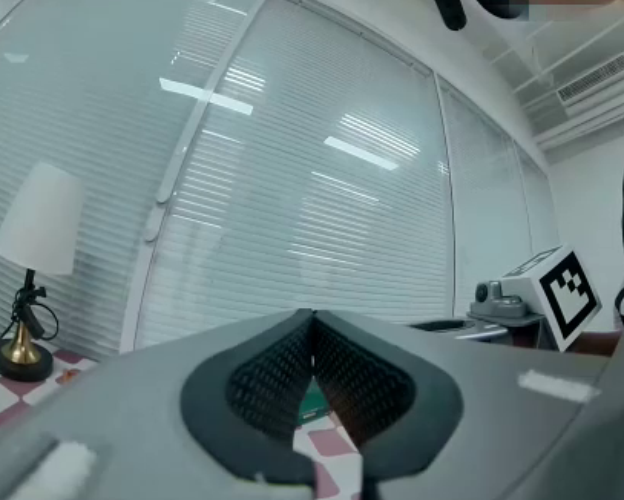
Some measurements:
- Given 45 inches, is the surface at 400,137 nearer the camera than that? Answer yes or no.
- Yes.
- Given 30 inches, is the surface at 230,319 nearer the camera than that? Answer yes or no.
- Yes.
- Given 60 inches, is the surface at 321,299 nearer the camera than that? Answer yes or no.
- Yes.
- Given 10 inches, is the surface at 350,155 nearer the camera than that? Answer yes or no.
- No.
